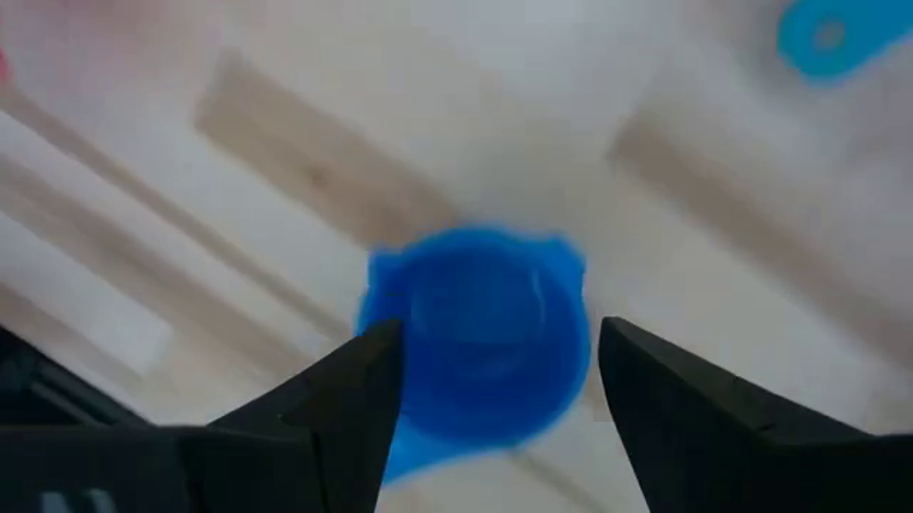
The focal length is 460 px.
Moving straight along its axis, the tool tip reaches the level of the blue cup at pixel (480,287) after 7.7 centimeters.
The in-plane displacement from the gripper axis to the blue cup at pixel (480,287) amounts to 0.4 centimeters left and 2.1 centimeters down.
